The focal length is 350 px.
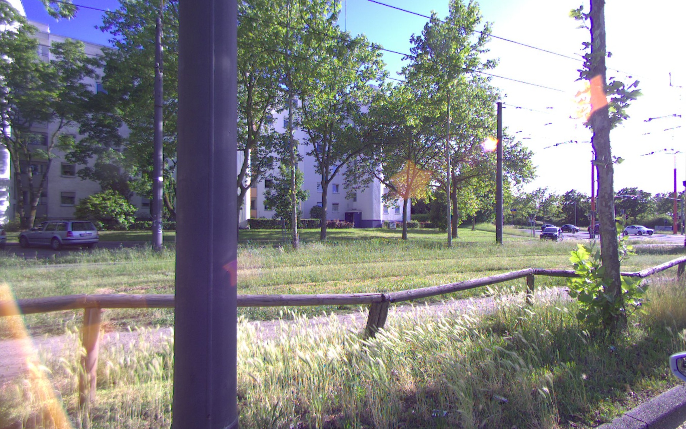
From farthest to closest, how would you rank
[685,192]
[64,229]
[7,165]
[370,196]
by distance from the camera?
[370,196]
[7,165]
[685,192]
[64,229]

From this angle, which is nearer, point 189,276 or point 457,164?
point 189,276

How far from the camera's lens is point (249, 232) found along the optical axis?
97.8ft

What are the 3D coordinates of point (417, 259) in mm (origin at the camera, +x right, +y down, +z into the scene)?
(2590, 1449, 12674)

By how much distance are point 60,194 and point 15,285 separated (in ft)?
116

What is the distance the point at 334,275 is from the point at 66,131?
128ft

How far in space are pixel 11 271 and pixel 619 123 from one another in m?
12.2

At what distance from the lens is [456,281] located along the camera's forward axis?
24.4 ft

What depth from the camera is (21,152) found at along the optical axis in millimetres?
27533

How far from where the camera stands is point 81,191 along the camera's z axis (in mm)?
35478

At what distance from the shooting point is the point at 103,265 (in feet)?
30.9

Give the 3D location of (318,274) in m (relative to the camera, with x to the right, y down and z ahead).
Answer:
(-0.66, 1.32, 8.42)

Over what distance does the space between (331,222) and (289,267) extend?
36.5 m

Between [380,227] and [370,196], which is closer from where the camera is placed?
[380,227]

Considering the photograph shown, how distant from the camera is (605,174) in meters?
4.32

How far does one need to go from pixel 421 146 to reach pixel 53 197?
35387 millimetres

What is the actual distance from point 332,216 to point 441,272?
44.1 m

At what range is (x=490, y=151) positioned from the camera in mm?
29044

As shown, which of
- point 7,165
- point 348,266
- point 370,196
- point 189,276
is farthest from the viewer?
point 370,196

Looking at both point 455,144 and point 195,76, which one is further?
point 455,144

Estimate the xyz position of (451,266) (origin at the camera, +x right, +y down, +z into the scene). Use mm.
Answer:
(3139, 1405, 10420)

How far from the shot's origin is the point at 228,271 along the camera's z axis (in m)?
8.57

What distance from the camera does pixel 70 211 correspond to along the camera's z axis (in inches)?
1378
